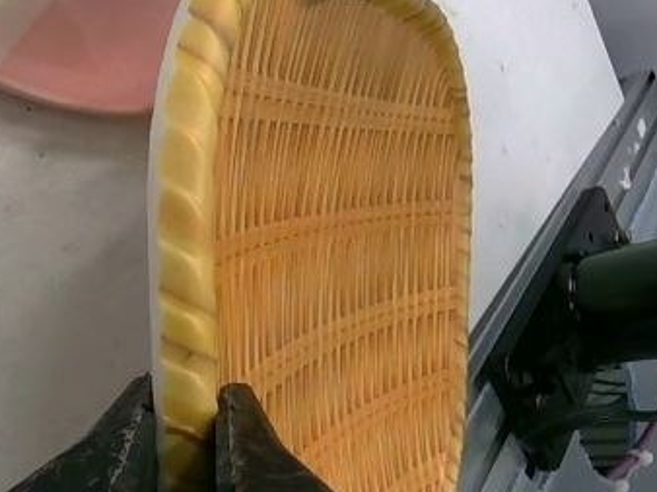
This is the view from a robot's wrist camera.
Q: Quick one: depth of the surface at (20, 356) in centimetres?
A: Maybe 18.3 cm.
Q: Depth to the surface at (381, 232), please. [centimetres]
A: 23.6 cm, roughly.
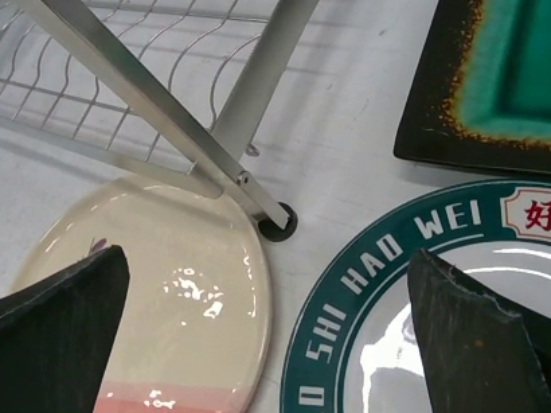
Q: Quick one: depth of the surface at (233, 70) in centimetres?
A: Maybe 39.5 cm.
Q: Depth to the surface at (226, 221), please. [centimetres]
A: 33.2 cm, roughly.
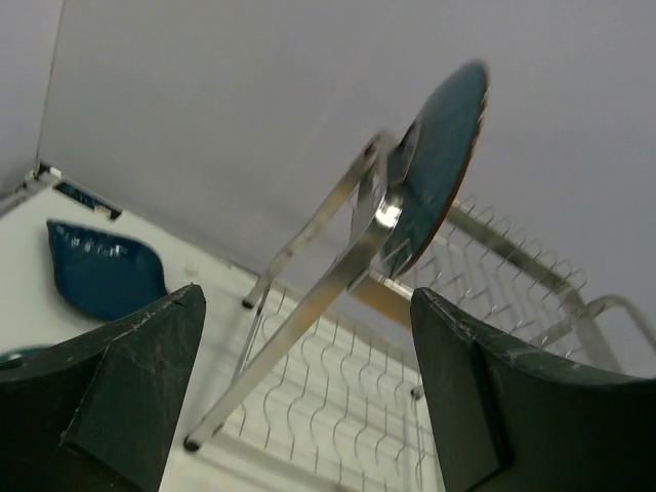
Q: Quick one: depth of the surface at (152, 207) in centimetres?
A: Maybe 72.5 cm.
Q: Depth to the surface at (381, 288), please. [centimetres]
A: 31.8 cm, roughly.
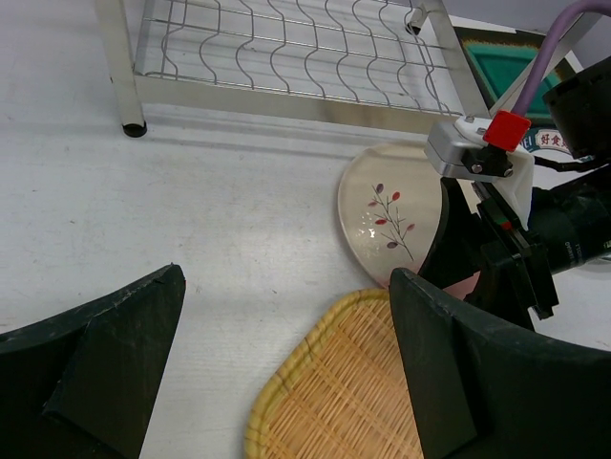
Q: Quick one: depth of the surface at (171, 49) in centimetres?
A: Maybe 45.1 cm.
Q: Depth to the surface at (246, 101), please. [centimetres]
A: 35.4 cm, roughly.
